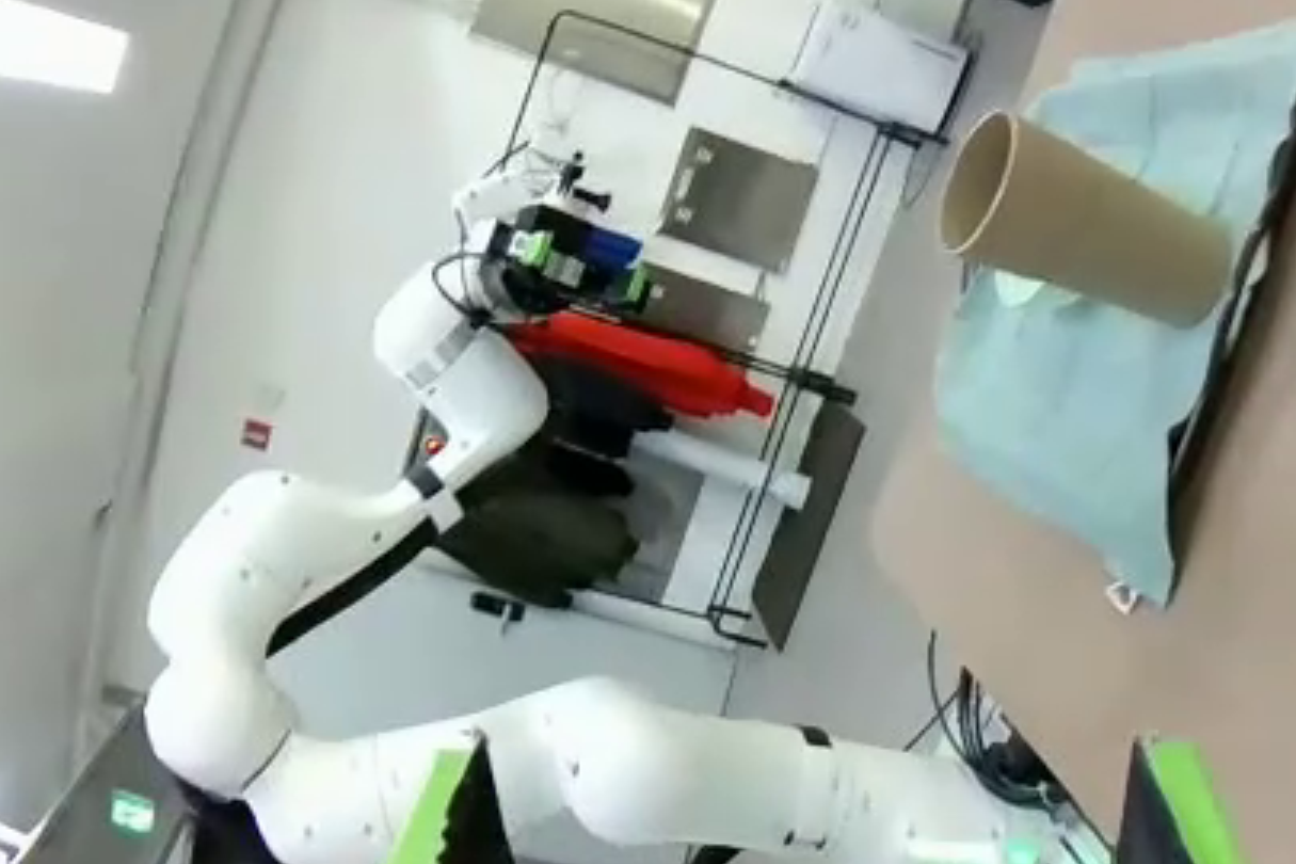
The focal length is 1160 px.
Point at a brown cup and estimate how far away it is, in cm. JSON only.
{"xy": [1038, 209], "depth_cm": 58.7}
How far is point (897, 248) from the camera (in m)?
4.163
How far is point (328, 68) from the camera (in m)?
3.661
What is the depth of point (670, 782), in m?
0.852
